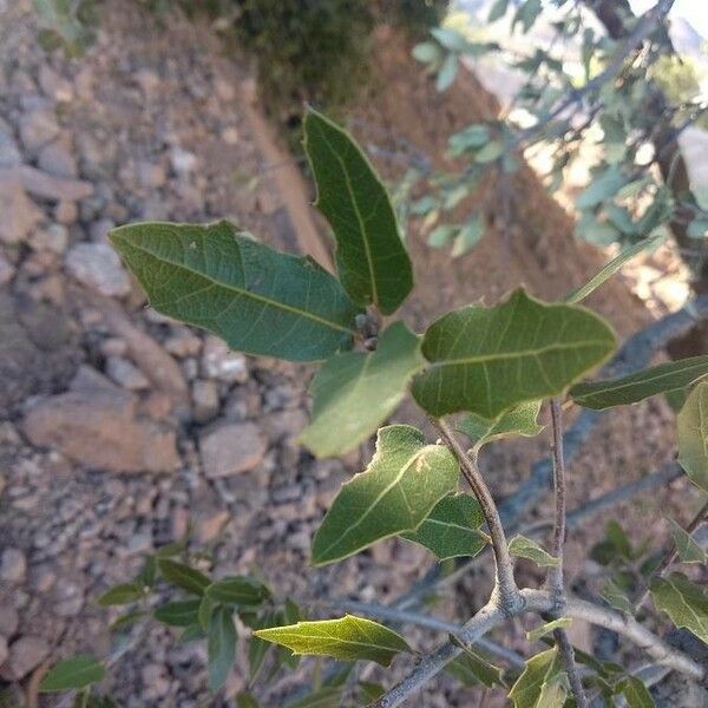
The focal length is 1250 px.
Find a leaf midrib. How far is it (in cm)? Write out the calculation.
Position in the image: (244, 290)
Endpoints: (115, 236), (355, 333)
Span in the image = √((355 - 115)² + (333 - 236)²) = 259 px
True span ≈ 4.8 cm
Depth = focal length · true span / span in the image = 1250 · 4.8 / 259 = 23.2 cm
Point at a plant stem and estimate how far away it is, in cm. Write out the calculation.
Position in the image: (558, 554)
Endpoints: (551, 400), (579, 707)
Span in the image = √((579 - 551)² + (707 - 400)²) = 308 px
True span ≈ 6.7 cm
Depth = focal length · true span / span in the image = 1250 · 6.7 / 308 = 27.2 cm
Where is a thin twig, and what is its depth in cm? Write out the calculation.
Position in the image: (490, 517)
Endpoints: (443, 420), (516, 604)
Span in the image = √((516 - 443)² + (604 - 420)²) = 198 px
True span ≈ 3.9 cm
Depth = focal length · true span / span in the image = 1250 · 3.9 / 198 = 24.6 cm
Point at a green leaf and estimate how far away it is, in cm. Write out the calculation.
Position in the image: (240, 288)
Endpoints: (110, 236), (353, 335)
Span in the image = √((353 - 110)² + (335 - 236)²) = 262 px
True span ≈ 4.8 cm
Depth = focal length · true span / span in the image = 1250 · 4.8 / 262 = 22.9 cm
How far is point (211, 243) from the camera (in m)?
0.230
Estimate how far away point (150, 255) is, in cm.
22.8
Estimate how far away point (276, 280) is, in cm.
23.1
